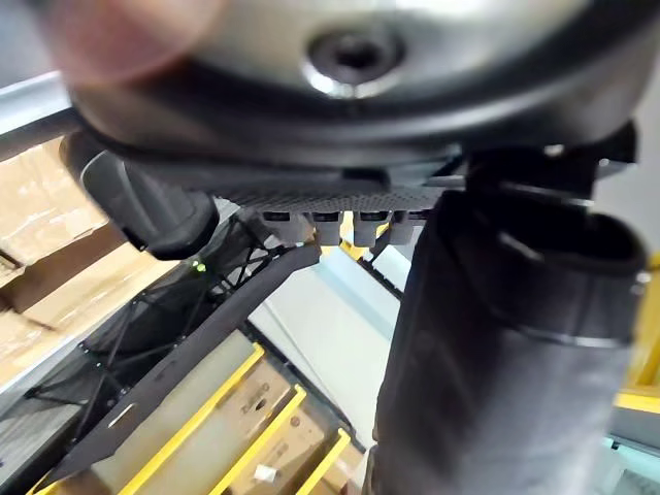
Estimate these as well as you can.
1. Tell me the distance from the viewpoint to pixel <615, 317>.
[a] 4 in
[b] 9 in
[c] 2 in
[c] 2 in
2. Can you tell how much farther the camera is from pixel <23, 182> than from pixel <482, 270>?
[a] 10 in
[b] 6 in
[a] 10 in
3. Depth-wise, how much farther is pixel <65, 145> than pixel <426, 138>?
[a] 10 in
[b] 34 in
[c] 22 in
[d] 15 in
[a] 10 in
